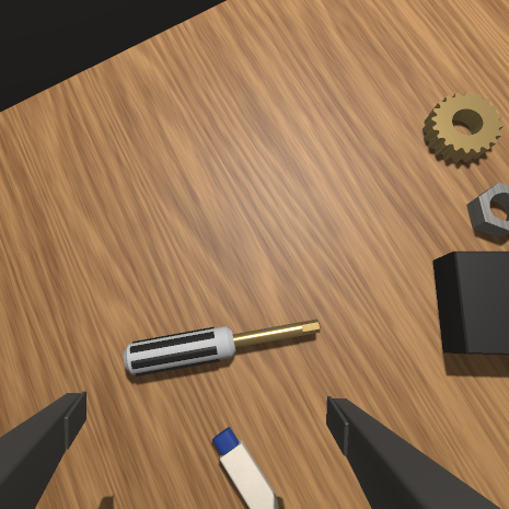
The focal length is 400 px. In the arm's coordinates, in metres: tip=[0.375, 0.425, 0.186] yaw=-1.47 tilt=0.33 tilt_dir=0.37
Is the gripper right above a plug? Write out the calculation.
Plug: at (244, 472)
Spot straight below the gripper: (224, 377)
Offset right in the image: about 0.011 m
Offset up in the image: about -0.047 m
Image right, in the arm's axes = (cos(yaw), sin(yaw)) = (cos(-1.47), sin(-1.47)) = (0.101, -0.995)
Image up, in the arm's axes = (-sin(yaw), cos(yaw)) = (0.995, 0.101)
Move = offset right * image right + offset up * image up = 0.011 * (0.101, -0.995) + (-0.047) * (0.995, 0.101) = (-0.046, -0.016) m
Target = tip + move = (0.375, 0.425) + (-0.046, -0.016) = (0.329, 0.409) m
Length of the move = sqrt((-0.046)^2 + (-0.016)^2) = 0.049 m
Lined up (within 0.02 m)? 0.049 >= 0.02, so no
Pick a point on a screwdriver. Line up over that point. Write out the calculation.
Screwdriver: at (203, 346)
Spot straight below the gripper: (224, 377)
Offset right in the image: about -0.011 m
Offset up in the image: about 0.017 m
Image right, in the arm's axes = (cos(yaw), sin(yaw)) = (cos(-1.47), sin(-1.47)) = (0.101, -0.995)
Image up, in the arm's axes = (-sin(yaw), cos(yaw)) = (0.995, 0.101)
Move = offset right * image right + offset up * image up = -0.011 * (0.101, -0.995) + 0.017 * (0.995, 0.101) = (0.016, 0.013) m
Target = tip + move = (0.375, 0.425) + (0.016, 0.013) = (0.391, 0.438) m
Length of the move = sqrt(0.016^2 + 0.013^2) = 0.021 m
Lined up already (within 0.02 m)? 0.021 >= 0.02, so no
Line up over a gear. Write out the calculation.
Gear: at (471, 116)
Spot straight below the gripper: (224, 377)
Offset right in the image: about 0.152 m
Offset up in the image: about 0.160 m
Image right, in the arm's axes = (cos(yaw), sin(yaw)) = (cos(-1.47), sin(-1.47)) = (0.101, -0.995)
Image up, in the arm's axes = (-sin(yaw), cos(yaw)) = (0.995, 0.101)
Move = offset right * image right + offset up * image up = 0.152 * (0.101, -0.995) + 0.160 * (0.995, 0.101) = (0.175, -0.135) m
Target = tip + move = (0.375, 0.425) + (0.175, -0.135) = (0.550, 0.290) m
Length of the move = sqrt(0.175^2 + (-0.135)^2) = 0.221 m
Lined up already (within 0.02 m)? 0.221 >= 0.02, so no
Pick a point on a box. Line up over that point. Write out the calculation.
Box: at (496, 302)
Spot straight below the gripper: (224, 377)
Offset right in the image: about 0.139 m
Offset up in the image: about 0.042 m
Image right, in the arm's axes = (cos(yaw), sin(yaw)) = (cos(-1.47), sin(-1.47)) = (0.101, -0.995)
Image up, in the arm's axes = (-sin(yaw), cos(yaw)) = (0.995, 0.101)
Move = offset right * image right + offset up * image up = 0.139 * (0.101, -0.995) + 0.042 * (0.995, 0.101) = (0.056, -0.134) m
Target = tip + move = (0.375, 0.425) + (0.056, -0.134) = (0.431, 0.291) m
Length of the move = sqrt(0.056^2 + (-0.134)^2) = 0.145 m
Lined up already (within 0.02 m)? 0.145 >= 0.02, so no
